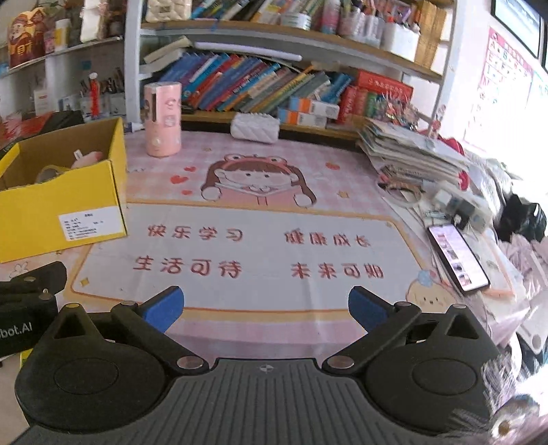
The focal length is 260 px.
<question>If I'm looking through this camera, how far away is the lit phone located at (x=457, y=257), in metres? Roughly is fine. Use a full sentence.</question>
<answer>The lit phone located at (x=457, y=257) sits 0.35 m from the camera.</answer>
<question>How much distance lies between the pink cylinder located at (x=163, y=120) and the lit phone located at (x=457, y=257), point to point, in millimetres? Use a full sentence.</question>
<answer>The distance from the pink cylinder located at (x=163, y=120) to the lit phone located at (x=457, y=257) is 616 mm.</answer>
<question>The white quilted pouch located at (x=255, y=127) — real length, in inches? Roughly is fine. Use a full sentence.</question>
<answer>The longest visible dimension of the white quilted pouch located at (x=255, y=127) is 5 in.</answer>
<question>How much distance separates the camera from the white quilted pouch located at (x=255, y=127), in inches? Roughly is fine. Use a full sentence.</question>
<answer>The white quilted pouch located at (x=255, y=127) has a depth from the camera of 24 in.</answer>
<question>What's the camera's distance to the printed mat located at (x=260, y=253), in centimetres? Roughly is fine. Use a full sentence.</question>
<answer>The z-distance from the camera to the printed mat located at (x=260, y=253) is 33 cm.</answer>
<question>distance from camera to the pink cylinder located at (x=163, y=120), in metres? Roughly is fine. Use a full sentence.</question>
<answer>Seen from the camera, the pink cylinder located at (x=163, y=120) lies at a depth of 0.47 m.</answer>
